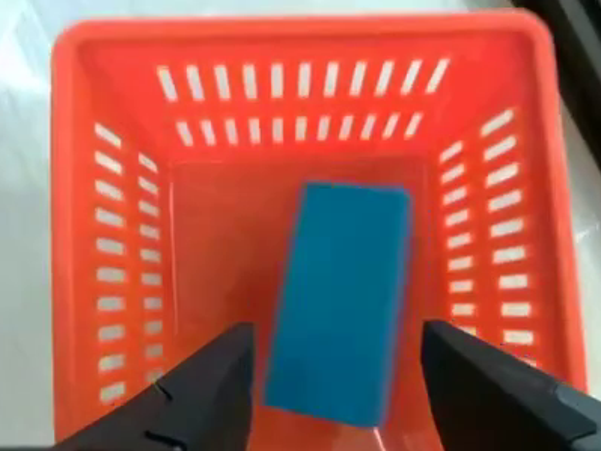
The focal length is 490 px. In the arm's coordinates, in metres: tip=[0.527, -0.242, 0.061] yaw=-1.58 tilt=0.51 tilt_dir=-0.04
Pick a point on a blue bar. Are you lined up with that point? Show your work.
Blue bar: pixel (338, 302)
Going straight down, the gripper lands at: (343, 344)
Gap right in the image ~ -0.001 m
Gap up in the image ~ 0.011 m
Image right, in the arm's axes = (cos(yaw), sin(yaw)) = (cos(-1.58), sin(-1.58)) = (-0.009, -1.000)
Image up, in the arm's axes = (-sin(yaw), cos(yaw)) = (1.000, -0.009)
Move = gap right * image right + gap up * image up = -0.001 * (-0.009, -1.000) + 0.011 * (1.000, -0.009) = (0.011, 0.001) m
Goal = tip + move = (0.527, -0.242) + (0.011, 0.001) = (0.538, -0.241) m
Distance to move = sqrt(0.011**2 + 0.001**2) = 0.011 m
Lined up (within 0.02 m)? 0.011 < 0.02, so yes
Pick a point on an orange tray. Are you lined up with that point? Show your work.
Orange tray: pixel (112, 267)
Going straight down, the gripper lands at: (343, 344)
Gap right in the image ~ -0.058 m
Gap up in the image ~ 0.019 m
Image right, in the arm's axes = (cos(yaw), sin(yaw)) = (cos(-1.58), sin(-1.58)) = (-0.009, -1.000)
Image up, in the arm's axes = (-sin(yaw), cos(yaw)) = (1.000, -0.009)
Move = gap right * image right + gap up * image up = -0.058 * (-0.009, -1.000) + 0.019 * (1.000, -0.009) = (0.020, 0.058) m
Goal = tip + move = (0.527, -0.242) + (0.020, 0.058) = (0.547, -0.184) m
Distance to move = sqrt(0.020**2 + 0.058**2) = 0.061 m
Lined up (within 0.02 m)? 0.061 >= 0.02, so no
